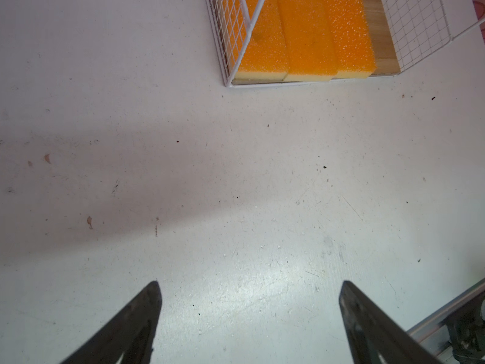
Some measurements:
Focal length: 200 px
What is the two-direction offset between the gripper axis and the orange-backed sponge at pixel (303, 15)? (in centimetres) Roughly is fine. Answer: right 7 cm; up 14 cm
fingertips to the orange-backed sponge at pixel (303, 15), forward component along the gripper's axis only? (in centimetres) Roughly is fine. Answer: about 25 cm
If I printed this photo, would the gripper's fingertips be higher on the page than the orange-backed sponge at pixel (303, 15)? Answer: no
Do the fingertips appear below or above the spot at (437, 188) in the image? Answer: below
